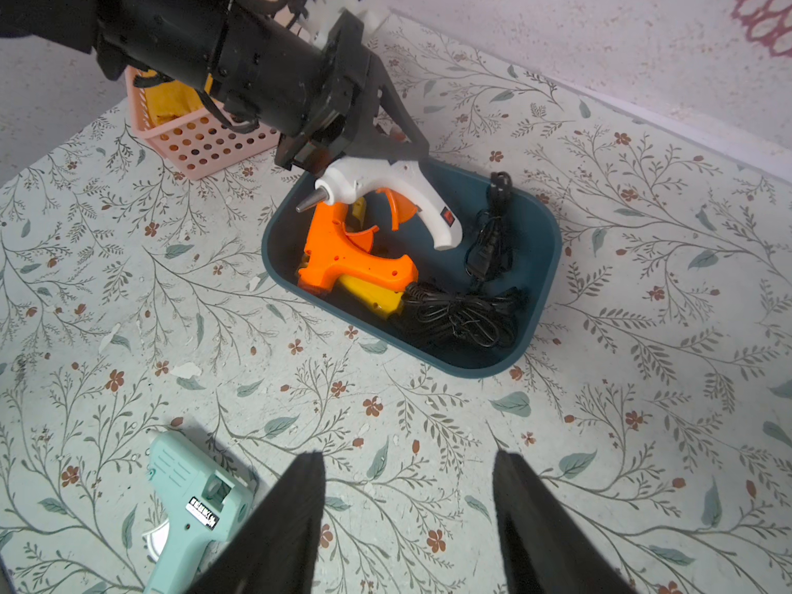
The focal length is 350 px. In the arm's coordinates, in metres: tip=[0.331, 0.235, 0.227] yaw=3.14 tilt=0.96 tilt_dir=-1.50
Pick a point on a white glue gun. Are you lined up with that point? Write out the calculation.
White glue gun: pixel (351, 178)
Where the gripper would land if lowered vertically: (433, 476)
Error right in the image ≈ -0.048 m
Error up in the image ≈ 0.170 m
Image right, in the arm's axes = (cos(yaw), sin(yaw)) = (cos(3.14), sin(3.14)) = (-1.000, 0.002)
Image up, in the arm's axes = (-sin(yaw), cos(yaw)) = (-0.002, -1.000)
Move = error right × image right + error up × image up = -0.048 × (-1.000, 0.002) + 0.170 × (-0.002, -1.000) = (0.048, -0.170) m
Goal = tip + move = (0.331, 0.235) + (0.048, -0.170) = (0.379, 0.065) m
Distance to move = √(0.048² + (-0.170)²) = 0.177 m
Lined up (within 0.02 m)? 0.177 ≥ 0.02, so no
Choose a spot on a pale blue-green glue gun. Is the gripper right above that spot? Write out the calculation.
Pale blue-green glue gun: pixel (206, 500)
Where the gripper would land if lowered vertically: (433, 476)
Error right in the image ≈ -0.175 m
Error up in the image ≈ -0.017 m
Image right, in the arm's axes = (cos(yaw), sin(yaw)) = (cos(3.14), sin(3.14)) = (-1.000, 0.002)
Image up, in the arm's axes = (-sin(yaw), cos(yaw)) = (-0.002, -1.000)
Move = error right × image right + error up × image up = -0.175 × (-1.000, 0.002) + (-0.017) × (-0.002, -1.000) = (0.175, 0.017) m
Goal = tip + move = (0.331, 0.235) + (0.175, 0.017) = (0.506, 0.252) m
Distance to move = √(0.175² + 0.017²) = 0.176 m
Lined up (within 0.02 m)? 0.176 ≥ 0.02, so no
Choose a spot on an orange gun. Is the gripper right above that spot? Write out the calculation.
Orange gun: pixel (337, 251)
Where the gripper would land if lowered vertically: (433, 476)
Error right in the image ≈ -0.083 m
Error up in the image ≈ 0.170 m
Image right, in the arm's axes = (cos(yaw), sin(yaw)) = (cos(3.14), sin(3.14)) = (-1.000, 0.002)
Image up, in the arm's axes = (-sin(yaw), cos(yaw)) = (-0.002, -1.000)
Move = error right × image right + error up × image up = -0.083 × (-1.000, 0.002) + 0.170 × (-0.002, -1.000) = (0.083, -0.170) m
Goal = tip + move = (0.331, 0.235) + (0.083, -0.170) = (0.414, 0.065) m
Distance to move = √(0.083² + (-0.170)²) = 0.189 m
Lined up (within 0.02 m)? 0.189 ≥ 0.02, so no
